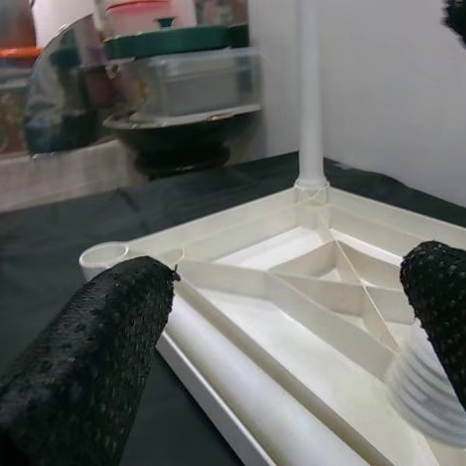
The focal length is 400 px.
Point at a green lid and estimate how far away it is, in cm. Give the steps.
Location: (201, 38)
Edge pixels: (106, 48), (228, 34)
Size in pixels = √((228 − 106)² + (48 − 34)²) = 123 px
True size ≈ 28.3 cm
Distance from the camera = focal length × true size / size in pixels = 400 × 28.3 / 123 = 92.0 cm
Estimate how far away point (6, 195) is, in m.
1.068
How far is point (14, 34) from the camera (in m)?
1.054
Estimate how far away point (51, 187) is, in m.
1.115
